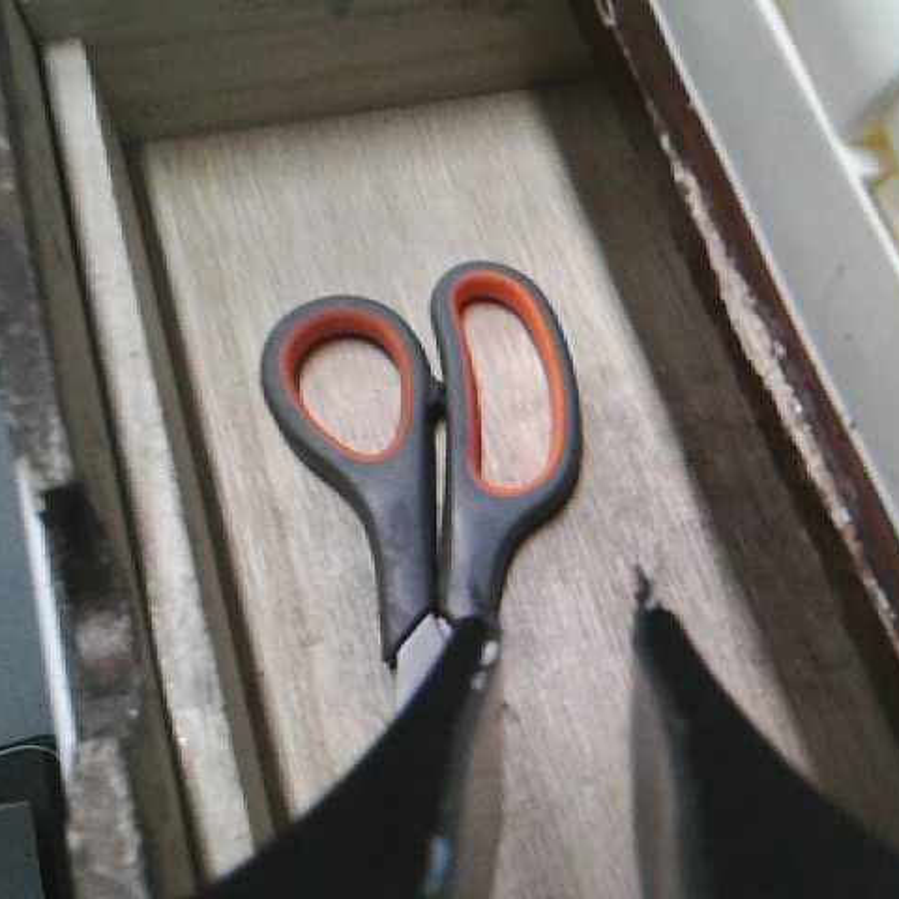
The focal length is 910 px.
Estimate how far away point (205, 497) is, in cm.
21.2
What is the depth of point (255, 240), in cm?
24.5
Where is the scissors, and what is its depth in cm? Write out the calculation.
Pixel: (427, 594)
Endpoints: (351, 503), (578, 402)
Apparent span = √((578 − 351)² + (503 − 402)²) = 248 px
Physical span ≈ 6.1 cm
Depth = focal length × physical span ÷ apparent span = 910 × 6.1 ÷ 248 = 22.4 cm
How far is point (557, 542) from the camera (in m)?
0.22
